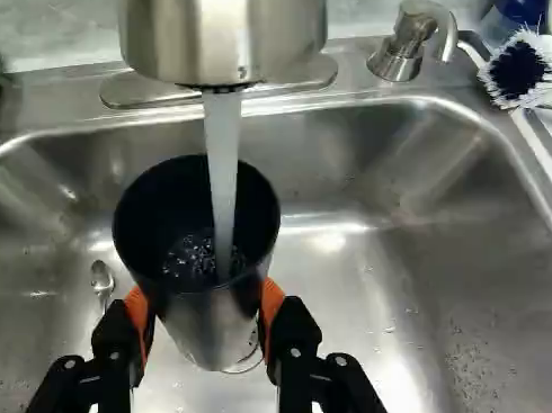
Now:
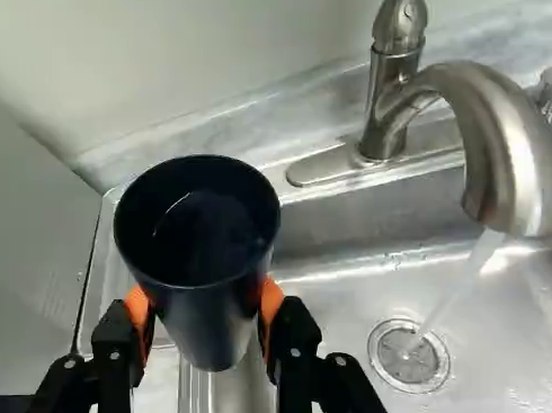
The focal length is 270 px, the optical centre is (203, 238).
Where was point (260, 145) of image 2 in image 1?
[79, 46]
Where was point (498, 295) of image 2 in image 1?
[329, 272]
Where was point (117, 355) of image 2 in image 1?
on the gripper
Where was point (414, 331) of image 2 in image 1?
hidden
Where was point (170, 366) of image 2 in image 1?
out of view
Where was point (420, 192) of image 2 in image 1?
[259, 142]
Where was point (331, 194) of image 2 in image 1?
[150, 123]
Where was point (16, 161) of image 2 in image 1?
out of view
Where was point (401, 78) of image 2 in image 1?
out of view
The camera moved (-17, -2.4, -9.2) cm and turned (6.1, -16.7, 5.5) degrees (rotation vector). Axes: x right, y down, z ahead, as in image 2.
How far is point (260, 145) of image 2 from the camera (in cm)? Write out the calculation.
Match in image 1: (79, 46)
Lens distortion: small
Without the rotation = (79, 46) rotated by (-6.1, 16.7, -5.5) degrees = (156, 108)
Disparity in x = 156 - 260 = -104 px
Pixels from centre = 156 - 203 = -47 px
Depth = (focal length × move right - pixels from centre × move ahead) / disparity = (270 × (-17) - (-47) × (-9.2)) / (-104) = (-4590 - 432.4) / (-104) = -5022.4 / (-104) = 48.3 cm
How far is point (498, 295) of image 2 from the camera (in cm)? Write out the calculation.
Match in image 1: (329, 272)
Lens distortion: too large to triangulate
Estimated depth ≈ 42.7 cm
